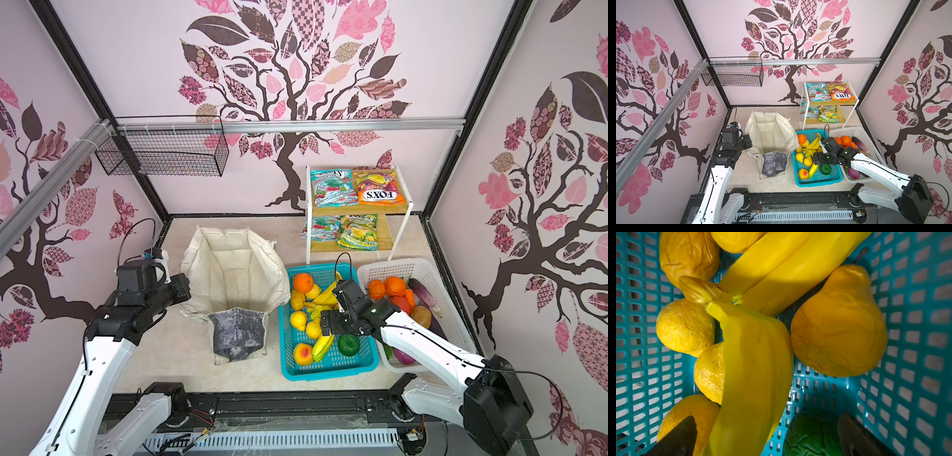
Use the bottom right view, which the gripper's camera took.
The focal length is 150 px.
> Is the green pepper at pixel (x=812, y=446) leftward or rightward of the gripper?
Right.
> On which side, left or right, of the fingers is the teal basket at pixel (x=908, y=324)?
Right.
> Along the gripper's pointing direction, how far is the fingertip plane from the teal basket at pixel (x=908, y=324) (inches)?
0.8in.
